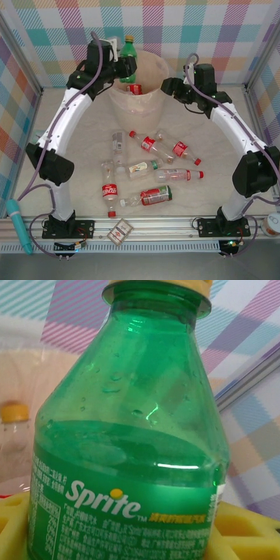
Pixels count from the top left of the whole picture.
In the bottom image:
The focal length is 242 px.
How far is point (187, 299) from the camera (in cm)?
6.6
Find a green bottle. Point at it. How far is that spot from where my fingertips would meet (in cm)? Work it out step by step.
Where the fingertips would meet: pixel (107, 504), depth ≈ 9.3 cm
Green bottle: pixel (127, 449), depth ≈ 4.9 cm
Forward = object depth − fingertip depth = 4.9 − 9.3 = -4.4 cm
Right of the fingertips ≈ 0.4 cm
Down from the fingertips ≈ -2.8 cm
Straight-line distance = √(forward² + right² + down²) = √((-4.4)² + 0.4² + (-2.8)²) = 5.2 cm
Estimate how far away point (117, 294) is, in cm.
7.2
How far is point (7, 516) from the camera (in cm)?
6.9
